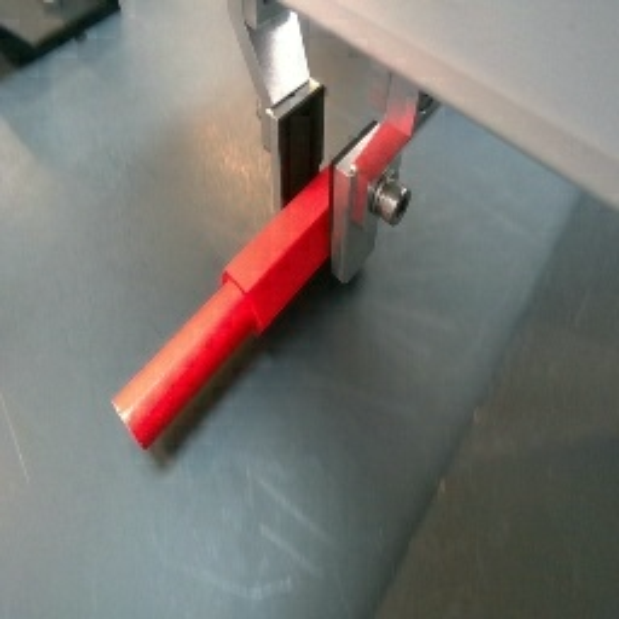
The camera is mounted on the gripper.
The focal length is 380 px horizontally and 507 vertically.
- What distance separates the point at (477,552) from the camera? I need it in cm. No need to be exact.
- I'd estimate 9 cm.
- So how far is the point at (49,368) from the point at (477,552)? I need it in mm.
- About 144 mm apart.
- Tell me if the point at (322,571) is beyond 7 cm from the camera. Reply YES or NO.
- YES
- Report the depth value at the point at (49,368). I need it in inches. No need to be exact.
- Maybe 5 in.
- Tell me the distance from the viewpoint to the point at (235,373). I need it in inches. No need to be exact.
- About 5 in.
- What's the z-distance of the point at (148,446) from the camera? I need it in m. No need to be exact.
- 0.12 m, roughly.
